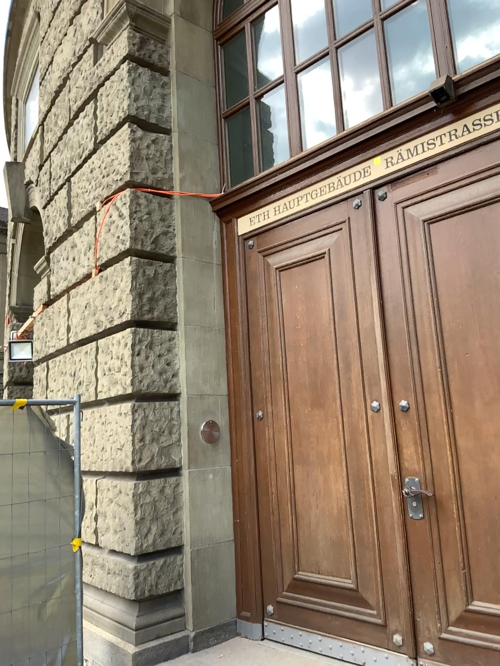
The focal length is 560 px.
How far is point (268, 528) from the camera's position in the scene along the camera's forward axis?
12.4 ft

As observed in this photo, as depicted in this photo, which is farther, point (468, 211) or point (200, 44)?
point (200, 44)

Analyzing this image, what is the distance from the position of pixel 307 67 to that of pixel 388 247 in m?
1.57

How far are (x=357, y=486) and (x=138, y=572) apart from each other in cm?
149

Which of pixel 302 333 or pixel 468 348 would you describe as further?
pixel 302 333

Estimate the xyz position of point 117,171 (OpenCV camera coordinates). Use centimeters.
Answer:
(-102, -122, 425)

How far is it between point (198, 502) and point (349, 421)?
1246 millimetres

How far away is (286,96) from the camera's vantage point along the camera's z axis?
4.05m

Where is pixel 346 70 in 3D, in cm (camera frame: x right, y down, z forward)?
(63, -174, 370)

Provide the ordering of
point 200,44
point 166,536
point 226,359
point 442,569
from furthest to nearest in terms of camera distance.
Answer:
point 200,44 → point 226,359 → point 166,536 → point 442,569

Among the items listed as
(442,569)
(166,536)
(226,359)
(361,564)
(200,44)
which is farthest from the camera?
(200,44)

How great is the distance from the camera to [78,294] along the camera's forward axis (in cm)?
456

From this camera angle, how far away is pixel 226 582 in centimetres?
384

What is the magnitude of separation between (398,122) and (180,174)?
1.69m

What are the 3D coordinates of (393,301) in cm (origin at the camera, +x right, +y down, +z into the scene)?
(83, -17, 326)

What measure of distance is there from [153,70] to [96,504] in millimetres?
3230

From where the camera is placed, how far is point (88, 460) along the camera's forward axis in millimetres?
4016

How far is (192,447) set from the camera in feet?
12.8

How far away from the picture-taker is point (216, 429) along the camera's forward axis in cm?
405

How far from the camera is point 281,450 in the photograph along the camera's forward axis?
12.3ft

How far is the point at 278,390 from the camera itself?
3826 millimetres

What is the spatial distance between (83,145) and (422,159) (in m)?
2.99
